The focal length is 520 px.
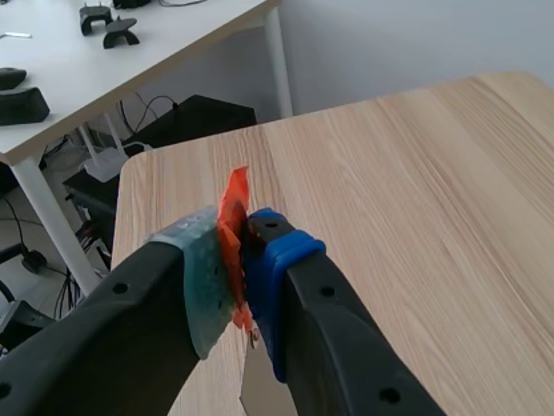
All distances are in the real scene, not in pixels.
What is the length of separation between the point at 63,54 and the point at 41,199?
361mm

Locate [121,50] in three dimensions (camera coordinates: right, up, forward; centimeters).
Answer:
(-30.5, 31.1, 103.4)

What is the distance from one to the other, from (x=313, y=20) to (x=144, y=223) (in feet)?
2.349

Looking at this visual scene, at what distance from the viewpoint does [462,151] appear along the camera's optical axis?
0.618 metres

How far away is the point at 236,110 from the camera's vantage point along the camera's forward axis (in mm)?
1305

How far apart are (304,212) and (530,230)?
0.766 feet

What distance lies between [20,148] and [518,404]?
0.758 metres

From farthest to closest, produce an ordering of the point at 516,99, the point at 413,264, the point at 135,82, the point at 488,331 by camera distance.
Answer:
the point at 135,82
the point at 516,99
the point at 413,264
the point at 488,331

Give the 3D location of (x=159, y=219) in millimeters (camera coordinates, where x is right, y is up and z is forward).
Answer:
(-138, -13, 617)

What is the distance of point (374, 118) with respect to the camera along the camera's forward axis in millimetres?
702

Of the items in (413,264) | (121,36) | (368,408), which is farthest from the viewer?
(121,36)

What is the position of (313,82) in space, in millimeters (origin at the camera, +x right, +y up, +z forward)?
(88, 300, 1248)

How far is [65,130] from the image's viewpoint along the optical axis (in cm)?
86.1

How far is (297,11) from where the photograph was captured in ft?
3.776

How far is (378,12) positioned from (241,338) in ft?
2.584

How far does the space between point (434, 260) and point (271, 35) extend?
0.829 metres

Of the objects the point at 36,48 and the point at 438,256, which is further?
the point at 36,48

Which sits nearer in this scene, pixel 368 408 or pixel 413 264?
pixel 368 408

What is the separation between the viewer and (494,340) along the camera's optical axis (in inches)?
16.65

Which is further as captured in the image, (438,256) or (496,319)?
(438,256)

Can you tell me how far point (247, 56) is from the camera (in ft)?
4.186

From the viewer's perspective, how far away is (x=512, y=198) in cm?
54.5

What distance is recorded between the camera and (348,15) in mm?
1077
